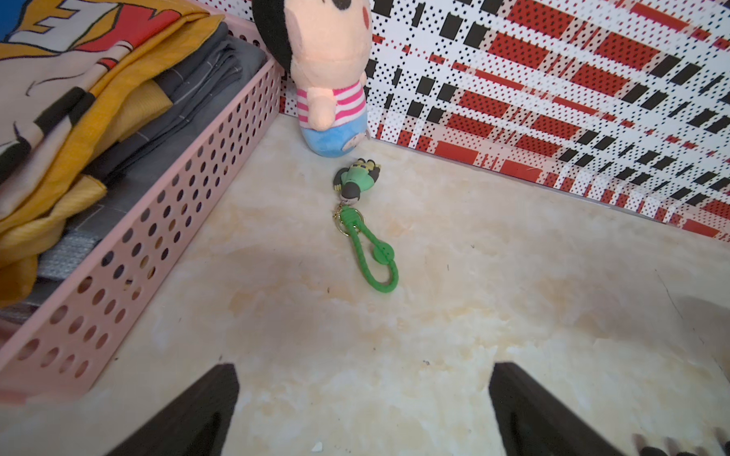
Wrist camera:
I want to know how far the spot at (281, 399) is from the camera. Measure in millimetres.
193
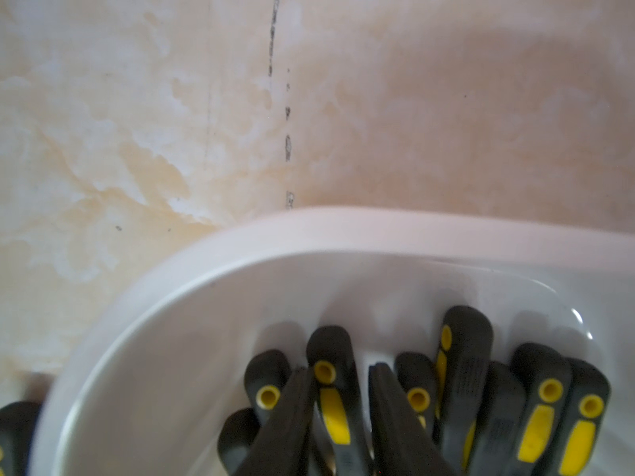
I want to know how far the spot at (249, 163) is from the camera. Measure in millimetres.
103
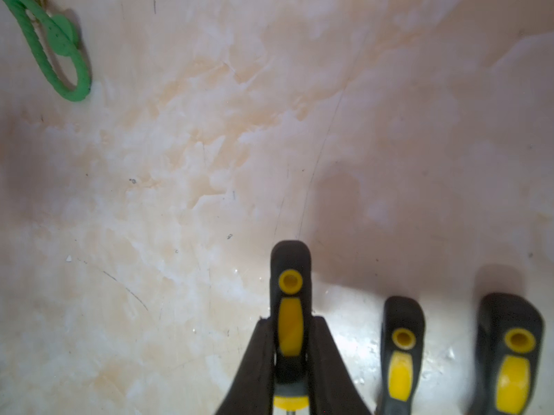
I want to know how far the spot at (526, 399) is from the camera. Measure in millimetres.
78
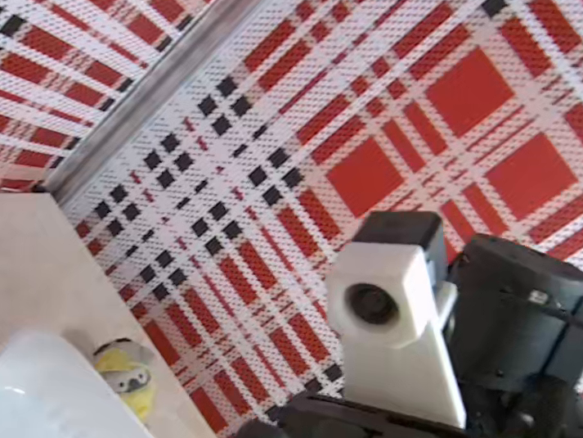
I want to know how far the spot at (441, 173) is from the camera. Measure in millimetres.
744
